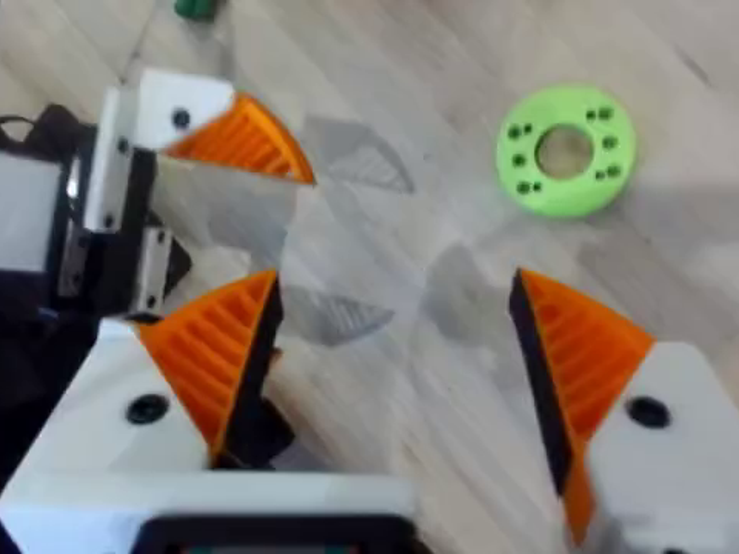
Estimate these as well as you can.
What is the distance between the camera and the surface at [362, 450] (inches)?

18.4 in or so.

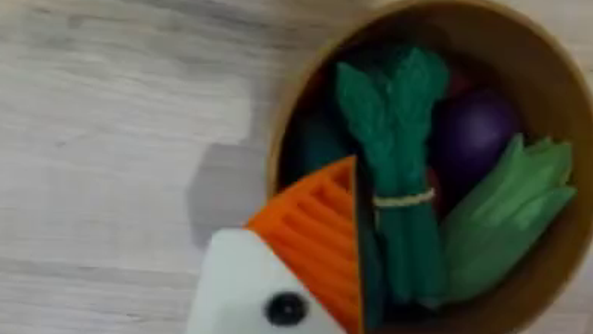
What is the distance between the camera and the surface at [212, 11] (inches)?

11.6 in or so.

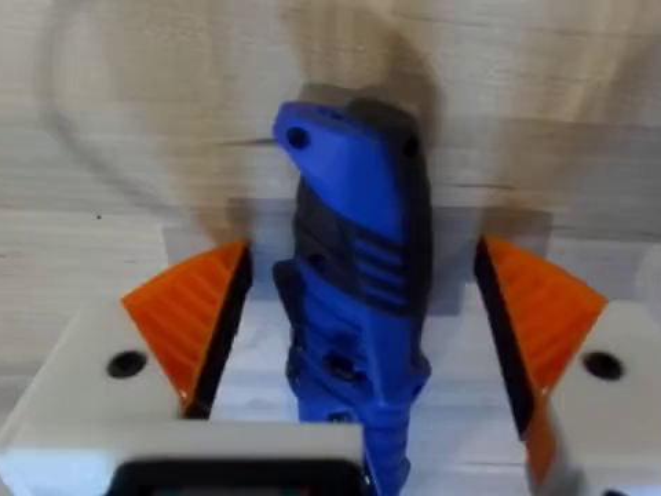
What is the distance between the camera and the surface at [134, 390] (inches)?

5.6 in or so.

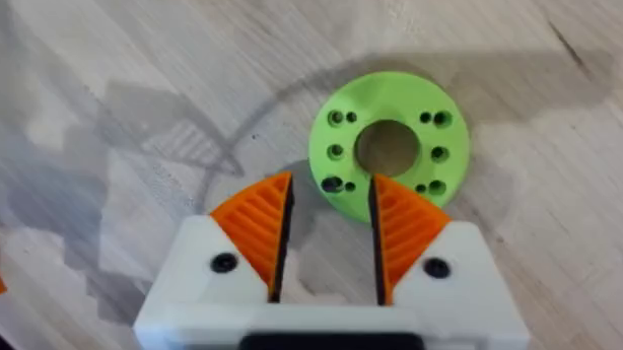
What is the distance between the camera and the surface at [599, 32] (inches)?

7.6 in or so.

